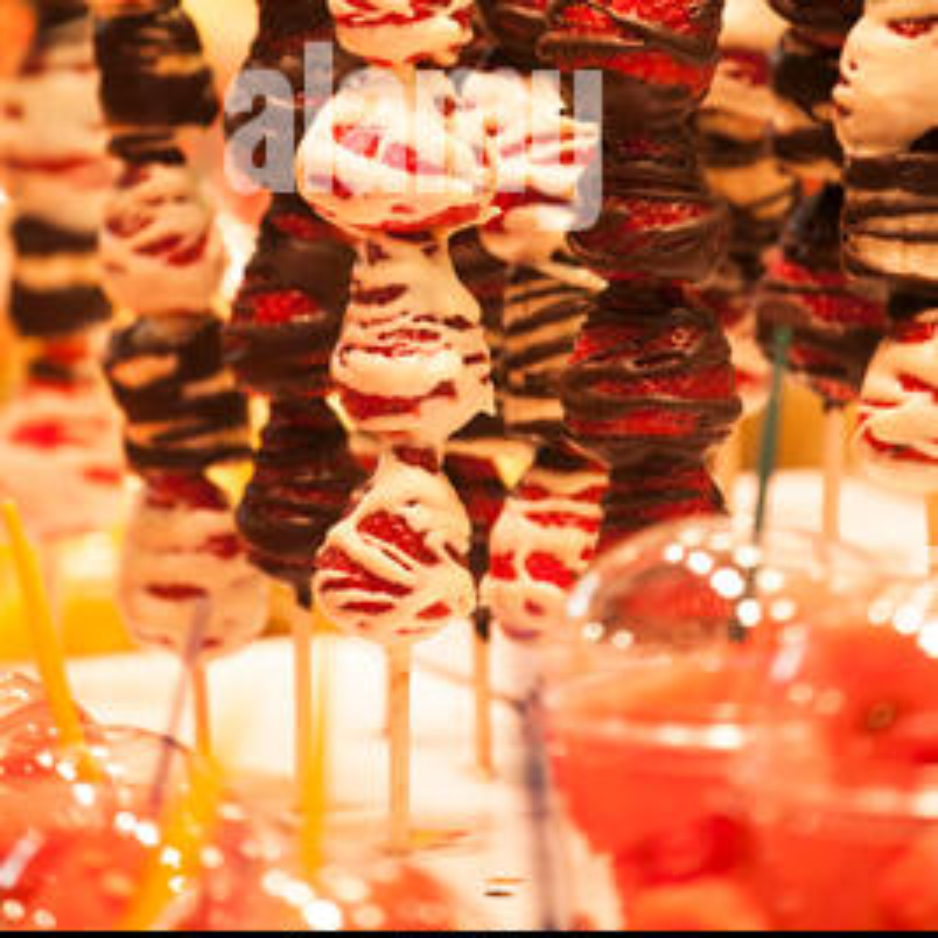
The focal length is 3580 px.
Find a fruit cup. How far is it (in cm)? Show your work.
Location: (673, 715)
Edges: (628, 925), (715, 519)
Span in pixels = √((715 - 628)² + (925 - 519)²) = 415 px
Physical span ≈ 8.8 cm
Distance from the camera = focal length · physical span / span in pixels = 3580 · 8.8 / 415 = 75.9 cm
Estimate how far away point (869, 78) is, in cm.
90.0
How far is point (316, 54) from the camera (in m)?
0.94
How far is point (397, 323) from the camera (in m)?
0.91
